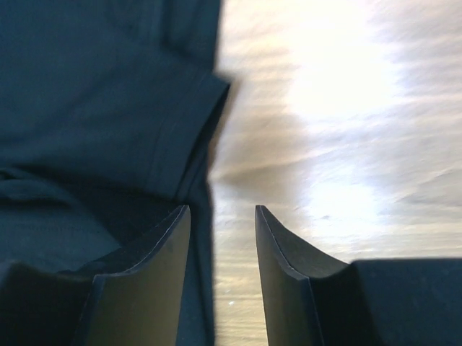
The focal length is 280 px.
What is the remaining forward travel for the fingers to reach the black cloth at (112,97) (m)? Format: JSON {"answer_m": 0.067}
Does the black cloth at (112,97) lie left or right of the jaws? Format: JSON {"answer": "left"}
